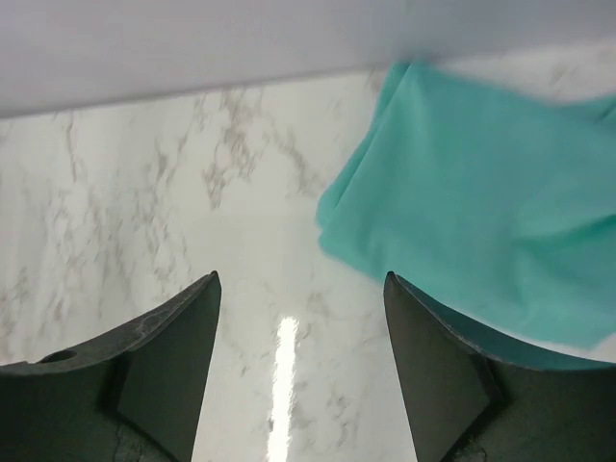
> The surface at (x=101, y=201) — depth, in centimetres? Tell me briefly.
Relative to the camera, the surface at (x=101, y=201) sits at a depth of 47.3 centimetres.
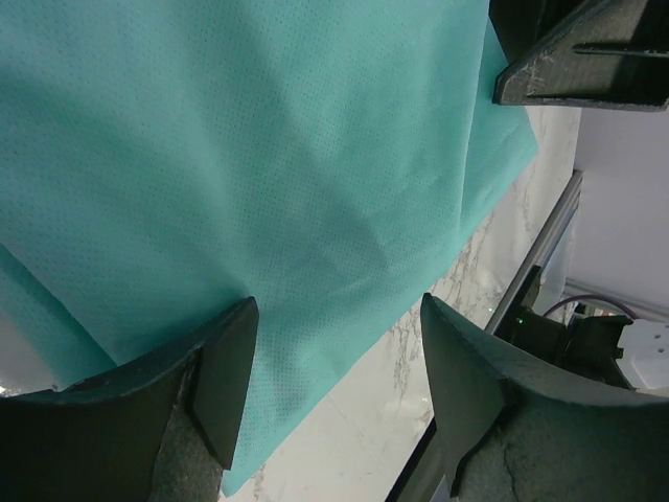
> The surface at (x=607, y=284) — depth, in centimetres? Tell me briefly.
Relative to the camera, the surface at (x=607, y=284) sits at a depth of 79.8 centimetres.
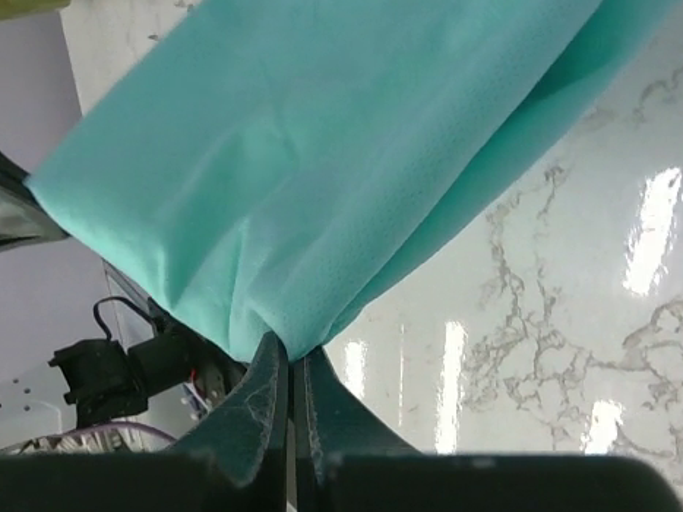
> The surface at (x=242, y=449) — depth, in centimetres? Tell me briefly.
Relative to the camera, the surface at (x=242, y=449) sits at a depth of 7.4 centimetres.
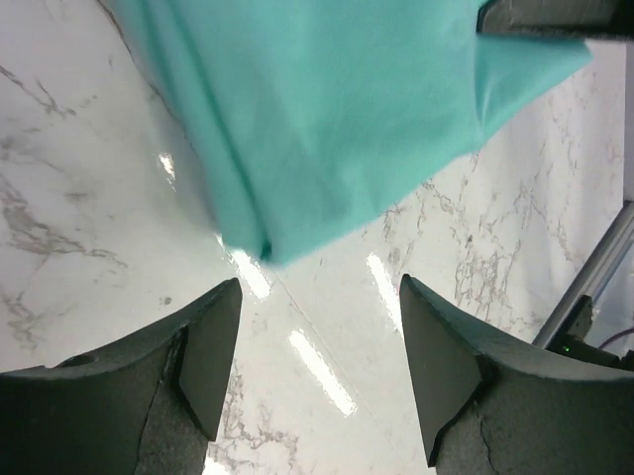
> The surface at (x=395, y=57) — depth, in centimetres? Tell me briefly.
Relative to the camera, the surface at (x=395, y=57) sits at a depth of 18.7 centimetres.
